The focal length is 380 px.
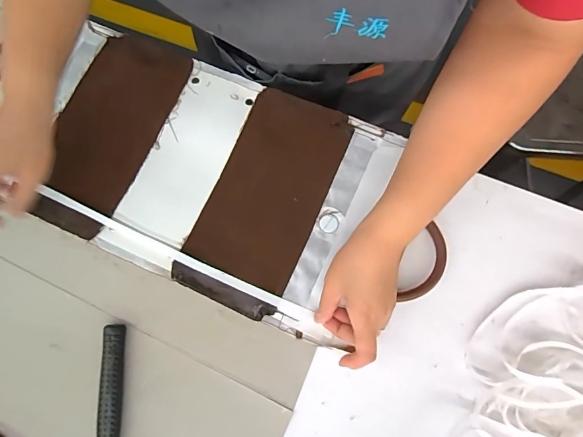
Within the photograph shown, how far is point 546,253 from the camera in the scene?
1.404 ft

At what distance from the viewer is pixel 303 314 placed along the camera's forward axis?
0.39 meters

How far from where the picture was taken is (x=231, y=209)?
1.405 feet

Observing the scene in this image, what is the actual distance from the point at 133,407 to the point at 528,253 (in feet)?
1.44

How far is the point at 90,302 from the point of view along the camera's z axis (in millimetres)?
402

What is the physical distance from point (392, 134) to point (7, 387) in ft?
1.56

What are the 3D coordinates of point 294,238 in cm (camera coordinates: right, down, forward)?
(0.3, 2.1, 41.7)

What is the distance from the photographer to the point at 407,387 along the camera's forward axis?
1.266 feet

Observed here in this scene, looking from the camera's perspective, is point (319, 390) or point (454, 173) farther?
point (319, 390)

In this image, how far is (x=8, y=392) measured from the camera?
366 millimetres

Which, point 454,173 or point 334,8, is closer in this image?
point 334,8

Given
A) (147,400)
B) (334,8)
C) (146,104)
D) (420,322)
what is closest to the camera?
(334,8)

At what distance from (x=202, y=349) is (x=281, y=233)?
0.479 ft

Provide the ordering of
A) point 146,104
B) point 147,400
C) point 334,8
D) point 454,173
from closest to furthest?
point 334,8, point 454,173, point 147,400, point 146,104

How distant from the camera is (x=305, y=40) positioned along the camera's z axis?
260mm

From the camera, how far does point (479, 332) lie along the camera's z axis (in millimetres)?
401

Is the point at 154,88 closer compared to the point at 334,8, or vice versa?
the point at 334,8

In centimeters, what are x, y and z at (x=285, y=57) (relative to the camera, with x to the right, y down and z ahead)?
(-0.5, -12.2, 29.1)

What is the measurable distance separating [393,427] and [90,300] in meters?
0.34

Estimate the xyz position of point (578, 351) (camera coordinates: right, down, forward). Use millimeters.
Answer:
(269, 125, 372)

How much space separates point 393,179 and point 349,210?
81mm

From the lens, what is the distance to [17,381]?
14.63 inches
